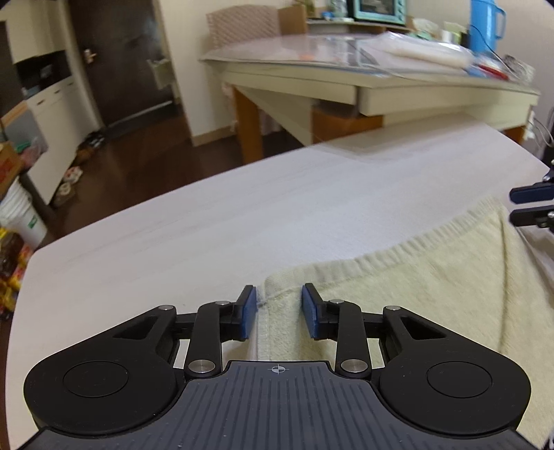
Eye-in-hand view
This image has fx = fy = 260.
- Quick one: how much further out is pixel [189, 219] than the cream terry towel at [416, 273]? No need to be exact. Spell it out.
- seventy-one millimetres
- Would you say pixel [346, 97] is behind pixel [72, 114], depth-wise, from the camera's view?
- no
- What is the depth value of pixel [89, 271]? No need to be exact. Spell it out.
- two hundred eight millimetres
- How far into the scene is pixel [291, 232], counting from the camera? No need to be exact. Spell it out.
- two hundred twenty-one millimetres
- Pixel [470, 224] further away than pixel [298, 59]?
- no
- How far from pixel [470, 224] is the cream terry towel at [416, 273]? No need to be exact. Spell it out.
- ninety-four millimetres
